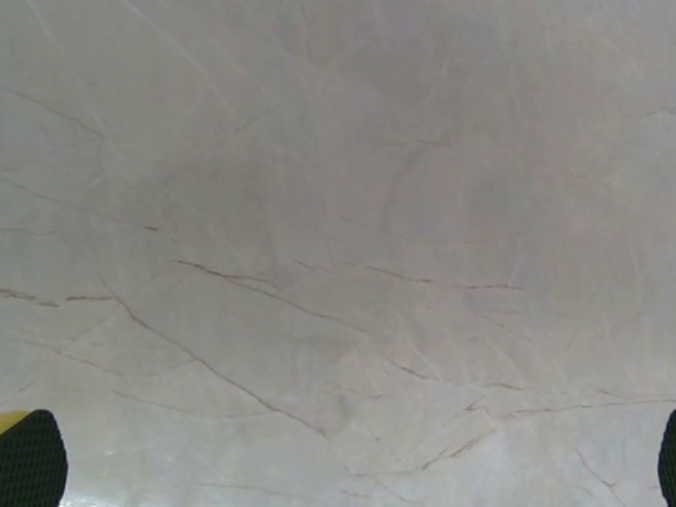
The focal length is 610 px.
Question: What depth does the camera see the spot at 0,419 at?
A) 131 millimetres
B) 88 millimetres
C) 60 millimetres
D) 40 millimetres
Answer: B

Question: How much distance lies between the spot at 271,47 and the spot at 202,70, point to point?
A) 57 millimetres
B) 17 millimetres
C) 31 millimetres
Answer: B

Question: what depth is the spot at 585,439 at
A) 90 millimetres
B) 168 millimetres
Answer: B

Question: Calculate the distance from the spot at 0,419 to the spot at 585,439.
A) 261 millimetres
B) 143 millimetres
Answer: B

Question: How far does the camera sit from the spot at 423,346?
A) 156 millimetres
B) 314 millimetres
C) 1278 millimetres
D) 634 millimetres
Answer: A

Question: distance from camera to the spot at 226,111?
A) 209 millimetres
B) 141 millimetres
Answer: B

